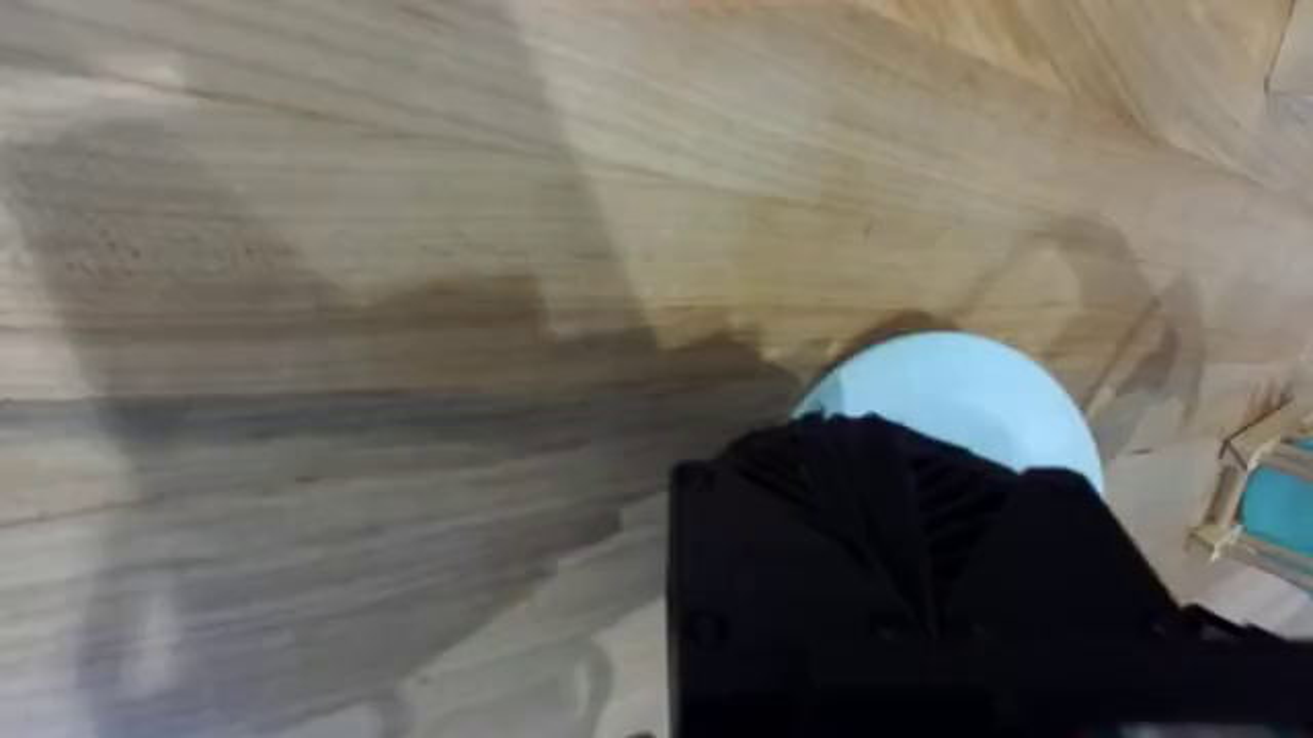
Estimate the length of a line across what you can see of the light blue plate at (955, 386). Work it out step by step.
True size ~ 6.8 cm
Edge pixels: (841, 364), (1087, 428)
Size in pixels = sqrt((1087 - 841)**2 + (428 - 364)**2) = 254 px
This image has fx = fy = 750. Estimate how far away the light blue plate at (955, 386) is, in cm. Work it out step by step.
Depth = focal length * true size / size in pixels = 750 * 6.8 / 254 = 20.1 cm
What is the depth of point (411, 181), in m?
0.127
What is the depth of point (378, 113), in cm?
12.0
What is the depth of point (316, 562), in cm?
13.9
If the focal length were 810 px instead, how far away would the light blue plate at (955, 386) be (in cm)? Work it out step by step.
Depth = focal length * true size / size in pixels = 810 * 6.8 / 254 = 21.7 cm
